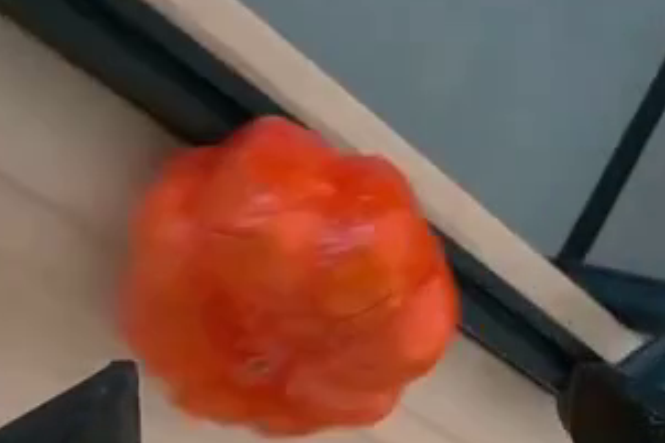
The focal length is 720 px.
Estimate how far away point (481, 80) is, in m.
1.102
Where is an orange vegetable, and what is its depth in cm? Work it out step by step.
Pixel: (291, 307)
Edge pixels: (136, 242), (454, 321)
Apparent size = sqrt((454 - 136)**2 + (321 - 242)**2) = 328 px
Real size ~ 7.7 cm
Distance = focal length * real size / apparent size = 720 * 7.7 / 328 = 16.9 cm
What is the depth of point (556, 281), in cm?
26.3
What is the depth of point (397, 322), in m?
0.158
